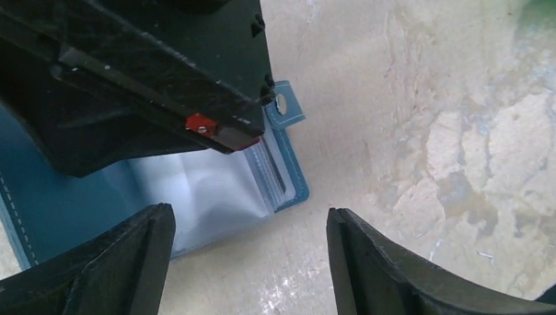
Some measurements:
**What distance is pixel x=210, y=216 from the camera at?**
approx. 18.9 centimeters

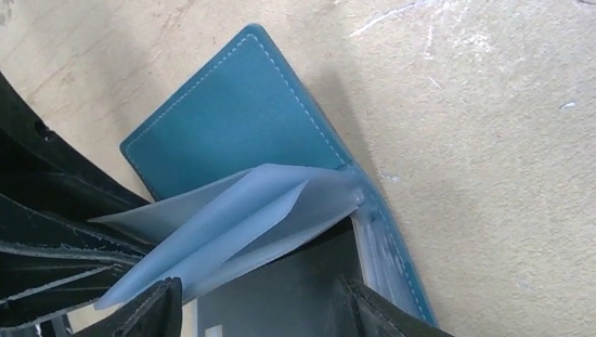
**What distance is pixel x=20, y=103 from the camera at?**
approx. 16.5 centimeters

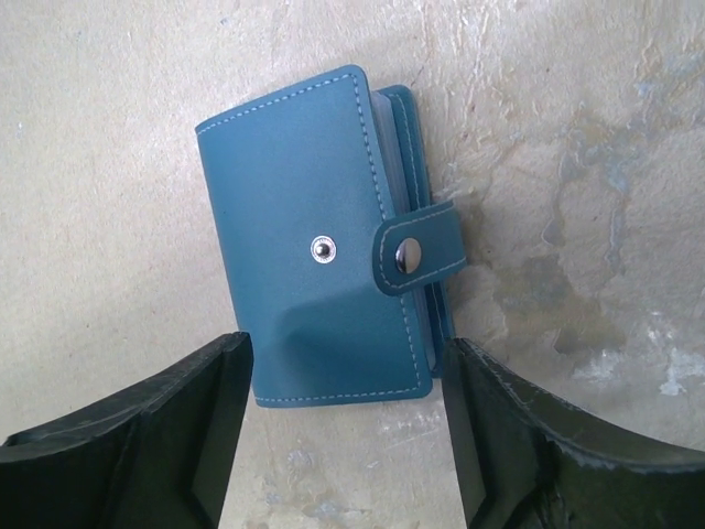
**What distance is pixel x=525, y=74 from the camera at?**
approx. 15.2 centimeters

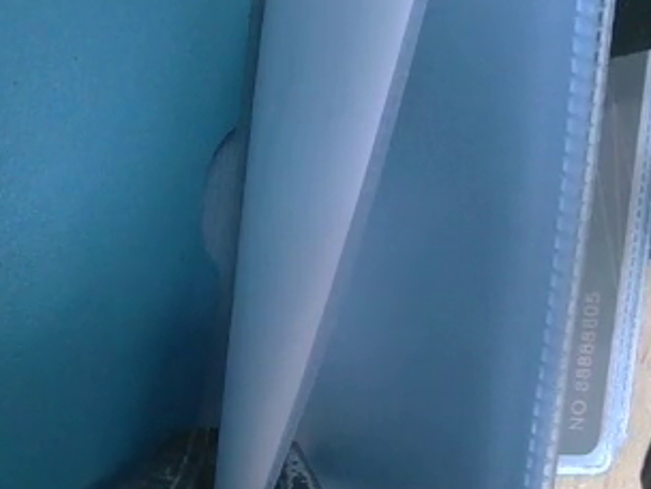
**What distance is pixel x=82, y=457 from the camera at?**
approx. 12.5 centimeters

